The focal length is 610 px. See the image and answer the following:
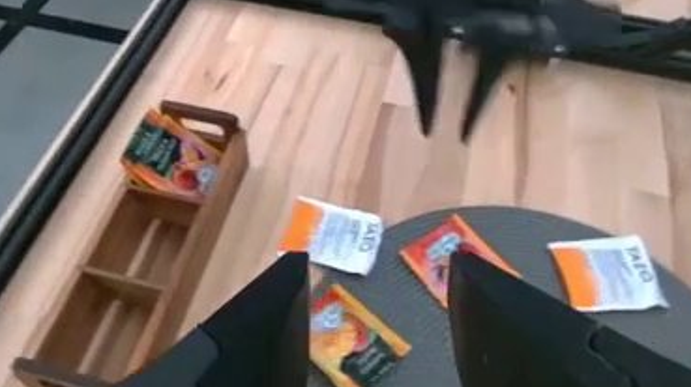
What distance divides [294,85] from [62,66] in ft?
4.81

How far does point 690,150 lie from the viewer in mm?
592

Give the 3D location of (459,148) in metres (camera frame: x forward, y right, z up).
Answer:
(0.580, 0.108, 0.043)

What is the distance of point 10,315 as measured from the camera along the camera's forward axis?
45.8 cm

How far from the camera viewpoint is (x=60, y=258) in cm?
48.8

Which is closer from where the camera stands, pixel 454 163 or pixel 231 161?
pixel 231 161

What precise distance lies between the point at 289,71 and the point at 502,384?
1.887 ft

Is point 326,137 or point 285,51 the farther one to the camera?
point 285,51

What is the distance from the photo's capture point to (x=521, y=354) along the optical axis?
2.97 inches

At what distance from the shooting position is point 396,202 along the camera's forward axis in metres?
0.54

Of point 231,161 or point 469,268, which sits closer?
point 469,268

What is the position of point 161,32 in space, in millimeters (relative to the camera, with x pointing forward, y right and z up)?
(644, -199, 174)

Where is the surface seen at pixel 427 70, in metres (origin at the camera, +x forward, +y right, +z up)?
(0.391, 0.053, 0.080)

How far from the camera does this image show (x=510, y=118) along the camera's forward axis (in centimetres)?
60.6

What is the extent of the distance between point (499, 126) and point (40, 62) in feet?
5.47

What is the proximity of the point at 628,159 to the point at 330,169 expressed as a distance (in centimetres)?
28.4

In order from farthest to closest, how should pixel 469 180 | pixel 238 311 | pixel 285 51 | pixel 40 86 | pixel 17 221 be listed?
pixel 40 86 > pixel 285 51 > pixel 469 180 > pixel 17 221 > pixel 238 311

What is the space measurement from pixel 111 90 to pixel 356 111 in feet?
0.79

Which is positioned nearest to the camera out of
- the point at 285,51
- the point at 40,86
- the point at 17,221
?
the point at 17,221

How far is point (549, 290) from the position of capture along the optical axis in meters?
0.49

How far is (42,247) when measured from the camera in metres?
0.49

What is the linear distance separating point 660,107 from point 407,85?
0.851ft

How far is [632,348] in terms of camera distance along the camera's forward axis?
0.07m
